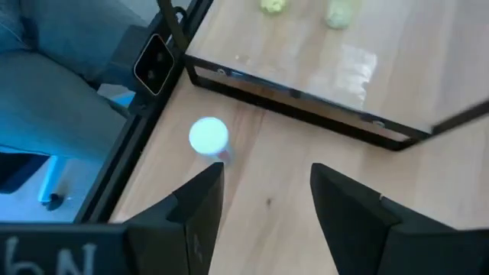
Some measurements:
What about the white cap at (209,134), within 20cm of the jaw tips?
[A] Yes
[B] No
A
